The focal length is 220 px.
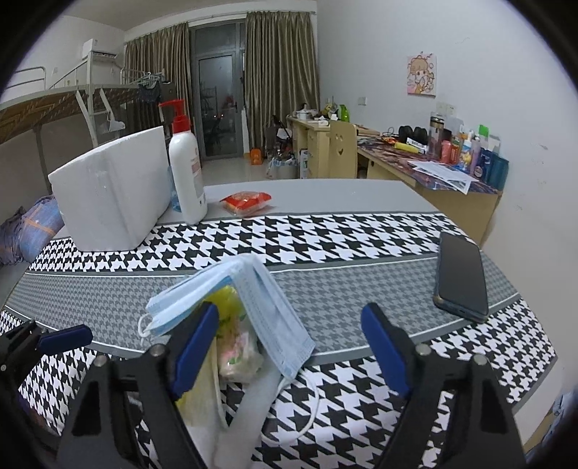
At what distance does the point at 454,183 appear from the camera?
54.7 cm

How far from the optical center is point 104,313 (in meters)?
0.181

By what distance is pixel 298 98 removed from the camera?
306.1 cm

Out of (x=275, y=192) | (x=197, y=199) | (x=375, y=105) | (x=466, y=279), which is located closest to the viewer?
(x=466, y=279)

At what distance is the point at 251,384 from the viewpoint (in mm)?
135

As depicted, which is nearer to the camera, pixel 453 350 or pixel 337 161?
pixel 453 350

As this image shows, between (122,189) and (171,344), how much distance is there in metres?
0.270

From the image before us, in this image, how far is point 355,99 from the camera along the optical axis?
1897mm

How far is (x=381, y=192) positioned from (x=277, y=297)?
15.25 inches

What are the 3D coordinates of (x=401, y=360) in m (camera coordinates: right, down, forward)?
(0.041, 0.042, 0.066)

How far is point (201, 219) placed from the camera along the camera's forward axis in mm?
342

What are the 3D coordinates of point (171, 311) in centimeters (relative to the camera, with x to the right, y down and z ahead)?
(-7.4, 4.2, 12.1)

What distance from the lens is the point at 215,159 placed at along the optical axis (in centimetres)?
366.1

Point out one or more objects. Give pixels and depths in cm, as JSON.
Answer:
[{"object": "small printed packet", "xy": [240, 355], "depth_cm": 12.9}, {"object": "mask", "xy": [253, 289], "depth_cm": 12.6}, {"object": "black phone", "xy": [461, 278], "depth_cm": 20.7}]

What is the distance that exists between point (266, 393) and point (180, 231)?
274mm

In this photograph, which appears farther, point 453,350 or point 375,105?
point 375,105

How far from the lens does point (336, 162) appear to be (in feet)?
3.821

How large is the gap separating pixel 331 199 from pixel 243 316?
1.009 feet
